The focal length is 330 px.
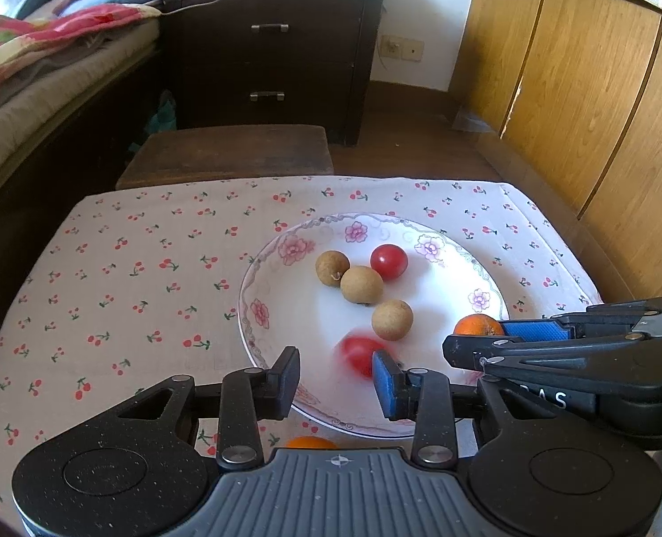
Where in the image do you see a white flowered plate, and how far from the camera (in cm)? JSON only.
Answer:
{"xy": [251, 299], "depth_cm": 20.6}

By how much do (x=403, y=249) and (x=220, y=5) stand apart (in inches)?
30.56

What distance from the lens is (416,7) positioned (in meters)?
0.92

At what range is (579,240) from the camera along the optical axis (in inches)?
25.38

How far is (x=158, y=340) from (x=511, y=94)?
42.85 inches

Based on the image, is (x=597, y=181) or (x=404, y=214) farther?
(x=597, y=181)

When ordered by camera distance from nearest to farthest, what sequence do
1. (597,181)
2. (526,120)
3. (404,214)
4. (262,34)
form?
(404,214) → (597,181) → (262,34) → (526,120)

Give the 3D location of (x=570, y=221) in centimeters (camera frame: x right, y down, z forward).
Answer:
(59.9, -12.3, 67.4)

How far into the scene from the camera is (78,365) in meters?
0.18

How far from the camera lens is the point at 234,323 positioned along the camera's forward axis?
227 mm

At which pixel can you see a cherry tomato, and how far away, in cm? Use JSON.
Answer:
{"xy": [388, 261], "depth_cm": 24.5}

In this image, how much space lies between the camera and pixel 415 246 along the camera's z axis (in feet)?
0.88

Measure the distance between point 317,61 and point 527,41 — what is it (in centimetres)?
62.5

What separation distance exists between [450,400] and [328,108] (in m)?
0.91

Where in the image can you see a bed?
(51, 90)

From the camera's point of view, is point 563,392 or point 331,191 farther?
point 331,191

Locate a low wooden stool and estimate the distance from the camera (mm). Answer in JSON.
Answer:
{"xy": [229, 153], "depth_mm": 397}

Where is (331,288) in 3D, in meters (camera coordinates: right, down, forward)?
(0.000, 0.015, 0.247)

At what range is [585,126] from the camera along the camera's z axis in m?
0.57

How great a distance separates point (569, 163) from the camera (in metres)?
0.65

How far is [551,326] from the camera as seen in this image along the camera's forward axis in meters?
0.15
